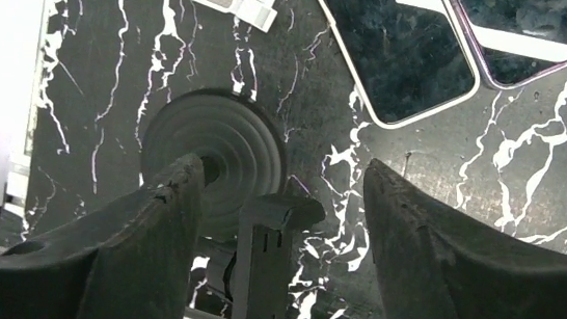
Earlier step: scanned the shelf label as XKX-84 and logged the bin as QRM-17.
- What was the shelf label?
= The shelf label was XKX-84.
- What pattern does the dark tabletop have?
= Marbled
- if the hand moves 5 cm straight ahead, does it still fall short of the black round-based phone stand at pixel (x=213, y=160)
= Yes
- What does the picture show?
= A black object with a round ridged base sits between two dark gripper fingers, with phones nearby on a dark surface with white veins.
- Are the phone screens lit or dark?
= The phone screens are dark.
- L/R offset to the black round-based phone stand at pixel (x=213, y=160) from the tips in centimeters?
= left: 5.4
